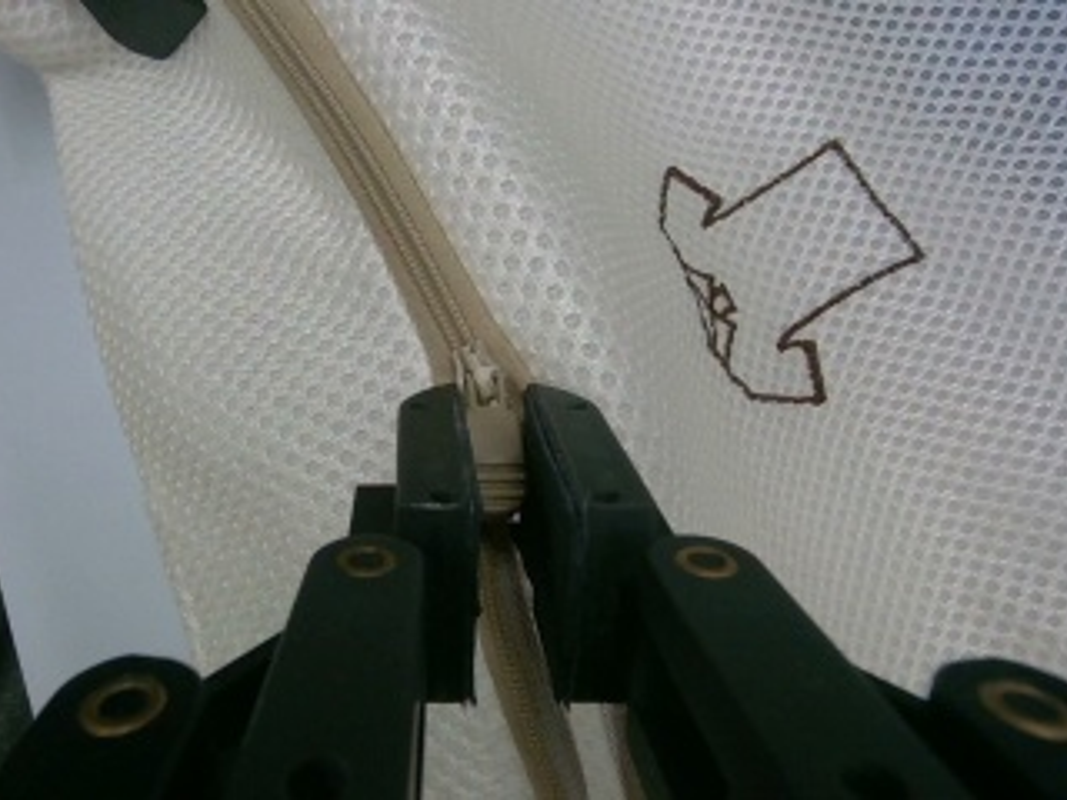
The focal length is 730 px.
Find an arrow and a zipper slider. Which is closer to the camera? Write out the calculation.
Arrow: at (781, 255), depth ≈ 17.3 cm
Zipper slider: at (495, 428), depth ≈ 9.7 cm
Depths: 9.7 < 17.3
Closer: zipper slider
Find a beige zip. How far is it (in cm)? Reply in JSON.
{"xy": [475, 358], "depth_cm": 10.4}
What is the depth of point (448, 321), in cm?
10.7
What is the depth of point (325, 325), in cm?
12.1
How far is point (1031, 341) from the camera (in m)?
0.160
